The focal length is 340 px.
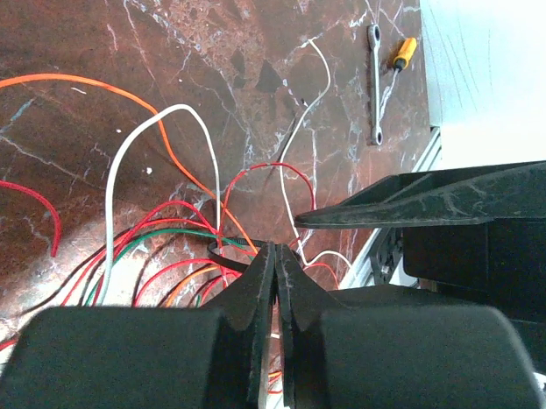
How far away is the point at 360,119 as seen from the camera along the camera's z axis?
15.11 inches

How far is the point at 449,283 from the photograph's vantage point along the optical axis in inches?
6.99

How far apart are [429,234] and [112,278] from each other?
166mm

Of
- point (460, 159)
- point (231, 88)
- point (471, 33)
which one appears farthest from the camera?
point (460, 159)

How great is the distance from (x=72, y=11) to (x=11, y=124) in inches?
2.18

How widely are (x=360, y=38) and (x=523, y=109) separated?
16.05 inches

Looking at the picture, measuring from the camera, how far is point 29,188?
137mm

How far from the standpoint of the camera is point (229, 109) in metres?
0.22

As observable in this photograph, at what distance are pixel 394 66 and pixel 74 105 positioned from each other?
408mm

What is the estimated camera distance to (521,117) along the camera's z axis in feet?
1.97

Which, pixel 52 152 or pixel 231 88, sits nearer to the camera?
pixel 52 152

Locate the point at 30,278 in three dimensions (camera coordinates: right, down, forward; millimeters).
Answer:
(-98, 30, 138)

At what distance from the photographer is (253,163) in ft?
0.80

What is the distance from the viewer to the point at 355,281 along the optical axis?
39.9 centimetres

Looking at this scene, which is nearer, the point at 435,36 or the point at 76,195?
the point at 76,195

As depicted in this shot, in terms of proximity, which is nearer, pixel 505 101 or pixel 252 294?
pixel 252 294

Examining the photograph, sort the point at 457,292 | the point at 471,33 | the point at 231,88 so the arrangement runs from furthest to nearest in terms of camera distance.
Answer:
the point at 471,33
the point at 231,88
the point at 457,292

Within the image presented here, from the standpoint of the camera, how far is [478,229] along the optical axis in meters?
0.17

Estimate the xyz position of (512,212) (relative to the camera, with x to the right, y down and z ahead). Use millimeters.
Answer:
(94, 3, 133)

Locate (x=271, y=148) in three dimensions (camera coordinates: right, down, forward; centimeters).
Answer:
(-0.1, -4.2, 25.9)

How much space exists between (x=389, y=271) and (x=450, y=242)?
0.32 meters

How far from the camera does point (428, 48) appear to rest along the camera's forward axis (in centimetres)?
59.5

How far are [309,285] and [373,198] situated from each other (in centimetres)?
9.7
